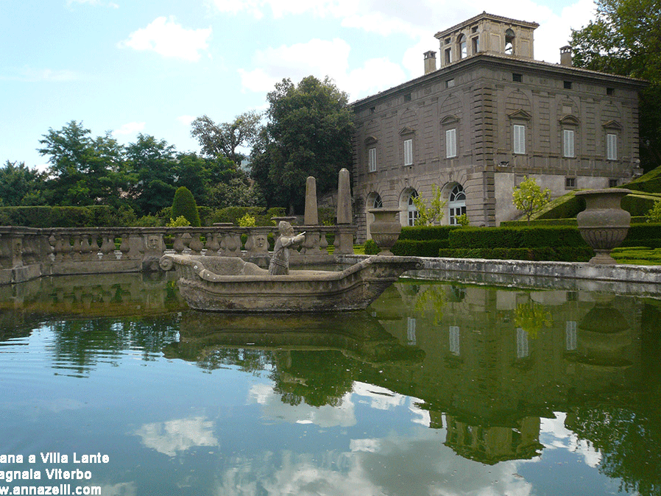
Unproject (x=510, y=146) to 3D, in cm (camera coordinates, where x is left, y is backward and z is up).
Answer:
(-986, -3060, 555)

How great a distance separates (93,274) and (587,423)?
14.7 m

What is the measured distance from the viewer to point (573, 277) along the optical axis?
40.4 feet

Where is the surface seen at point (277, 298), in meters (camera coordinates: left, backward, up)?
(0.77, -8.01, -0.73)

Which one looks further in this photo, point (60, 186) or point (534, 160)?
point (60, 186)

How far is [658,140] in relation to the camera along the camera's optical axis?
3649 centimetres

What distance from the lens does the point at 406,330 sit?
6932 millimetres

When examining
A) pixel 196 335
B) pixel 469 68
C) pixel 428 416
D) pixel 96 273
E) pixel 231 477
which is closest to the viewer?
pixel 231 477

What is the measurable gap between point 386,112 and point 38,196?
2362cm

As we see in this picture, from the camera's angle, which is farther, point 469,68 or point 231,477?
point 469,68

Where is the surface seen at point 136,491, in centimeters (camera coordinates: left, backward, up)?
(99, -279, -124)

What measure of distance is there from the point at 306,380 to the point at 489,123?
2768 centimetres

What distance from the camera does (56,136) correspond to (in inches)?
1470

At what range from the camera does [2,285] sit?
11992 mm

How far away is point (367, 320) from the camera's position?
25.1 feet

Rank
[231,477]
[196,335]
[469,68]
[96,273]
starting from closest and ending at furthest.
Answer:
[231,477], [196,335], [96,273], [469,68]

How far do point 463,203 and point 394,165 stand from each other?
21.0ft

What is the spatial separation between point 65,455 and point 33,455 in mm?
187

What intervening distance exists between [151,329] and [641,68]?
3910 centimetres

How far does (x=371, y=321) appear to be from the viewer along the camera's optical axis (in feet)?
24.8

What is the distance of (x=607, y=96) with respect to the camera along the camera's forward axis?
111 ft

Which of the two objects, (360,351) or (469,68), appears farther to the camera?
(469,68)

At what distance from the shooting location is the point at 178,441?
340 centimetres
